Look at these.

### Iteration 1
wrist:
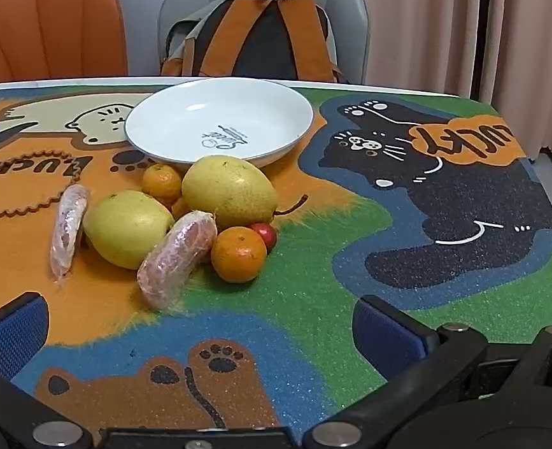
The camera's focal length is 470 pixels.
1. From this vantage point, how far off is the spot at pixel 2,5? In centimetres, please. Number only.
103
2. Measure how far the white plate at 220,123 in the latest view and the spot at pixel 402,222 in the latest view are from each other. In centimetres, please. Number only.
26
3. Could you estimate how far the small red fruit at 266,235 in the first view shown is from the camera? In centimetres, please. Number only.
39

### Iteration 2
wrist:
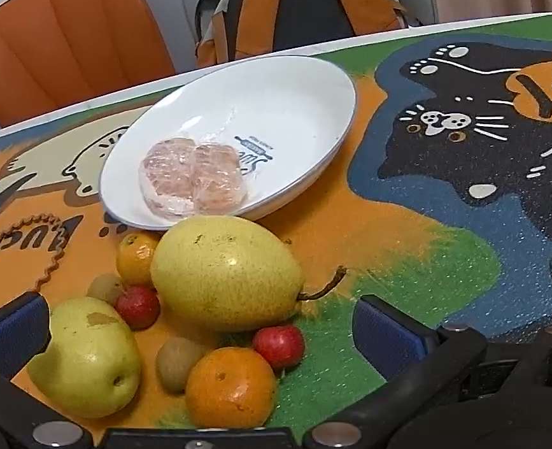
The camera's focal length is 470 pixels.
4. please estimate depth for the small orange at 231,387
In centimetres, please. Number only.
20

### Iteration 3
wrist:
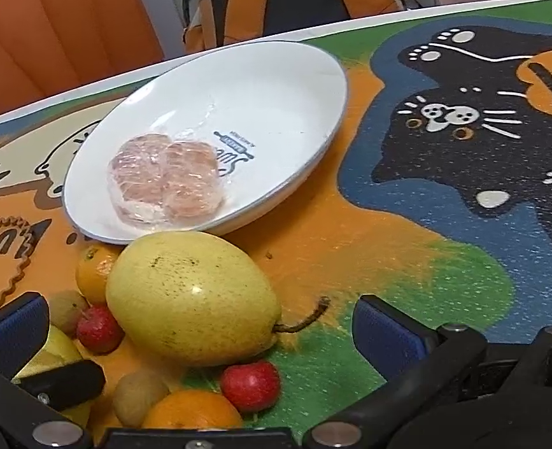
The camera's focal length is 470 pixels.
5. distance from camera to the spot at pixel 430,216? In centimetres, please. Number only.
25
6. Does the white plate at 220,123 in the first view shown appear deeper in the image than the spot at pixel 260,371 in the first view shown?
Yes.
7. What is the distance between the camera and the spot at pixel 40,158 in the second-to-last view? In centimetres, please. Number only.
53
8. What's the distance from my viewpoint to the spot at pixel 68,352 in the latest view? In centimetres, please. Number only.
20
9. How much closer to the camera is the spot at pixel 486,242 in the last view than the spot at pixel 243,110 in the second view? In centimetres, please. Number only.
19
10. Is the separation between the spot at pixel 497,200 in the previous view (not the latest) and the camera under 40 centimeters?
Yes.
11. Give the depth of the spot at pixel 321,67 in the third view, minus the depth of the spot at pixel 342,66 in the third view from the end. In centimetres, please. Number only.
-60
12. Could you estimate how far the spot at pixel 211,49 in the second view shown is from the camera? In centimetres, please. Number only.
77
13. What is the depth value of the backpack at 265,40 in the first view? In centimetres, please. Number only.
89
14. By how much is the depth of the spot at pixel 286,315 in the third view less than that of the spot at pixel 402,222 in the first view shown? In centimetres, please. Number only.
19
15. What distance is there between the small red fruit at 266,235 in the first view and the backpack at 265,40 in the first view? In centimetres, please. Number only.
62
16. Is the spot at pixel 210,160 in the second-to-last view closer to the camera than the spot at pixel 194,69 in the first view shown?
Yes.
